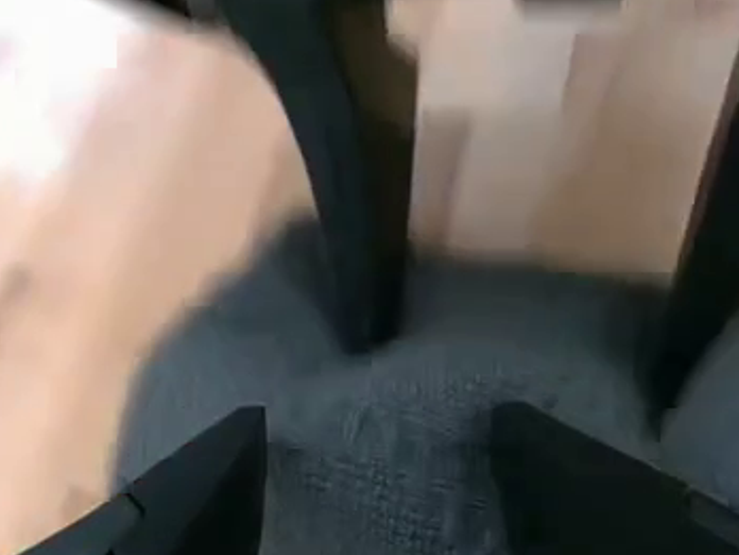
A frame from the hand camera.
Query: The point at (x=593, y=156) is how far from the camera? Report lengths in m.
Result: It's about 0.20 m away.
Query: What depth would a depth sensor at the camera report for the point at (x=5, y=226)? Report lengths in m.
Result: I'd say 0.25 m.
Query: Straight-line distance, the point at (x=5, y=226) to the point at (x=638, y=45)? Report lengths in m.
Result: Just about 0.23 m.
Query: I'm wondering how far the point at (x=593, y=156) is from the point at (x=245, y=473). Report lengths in m.
Result: About 0.15 m, straight-line.
